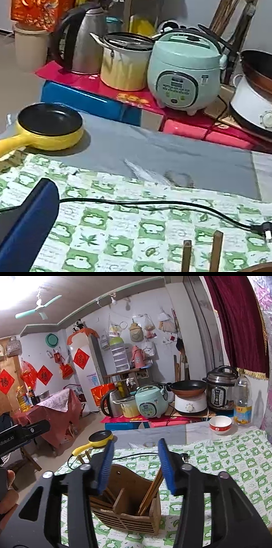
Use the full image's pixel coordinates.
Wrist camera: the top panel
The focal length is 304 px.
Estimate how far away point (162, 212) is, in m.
0.502
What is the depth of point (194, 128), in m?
0.850
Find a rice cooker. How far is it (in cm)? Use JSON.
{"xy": [185, 73], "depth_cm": 79.7}
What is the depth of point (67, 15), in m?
0.872
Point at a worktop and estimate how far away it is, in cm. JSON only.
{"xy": [94, 261], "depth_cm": 37.2}
